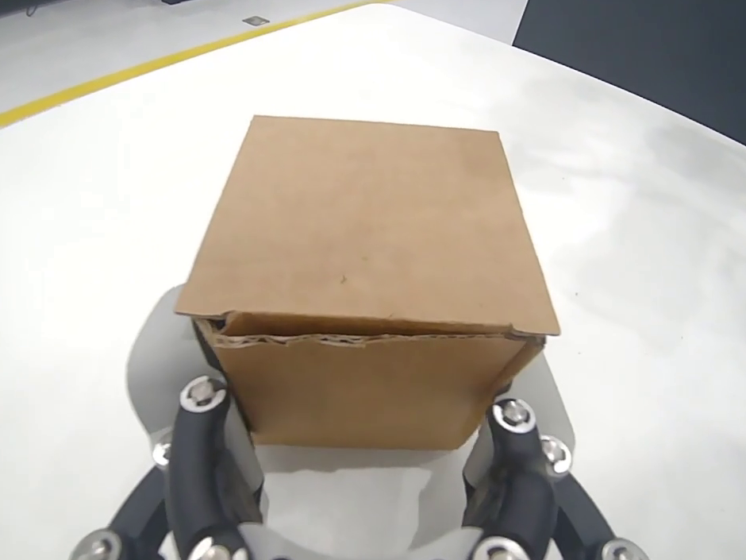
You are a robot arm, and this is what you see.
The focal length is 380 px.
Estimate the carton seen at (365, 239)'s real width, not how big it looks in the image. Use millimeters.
approx. 84 mm

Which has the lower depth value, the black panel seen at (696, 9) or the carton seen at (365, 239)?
the carton

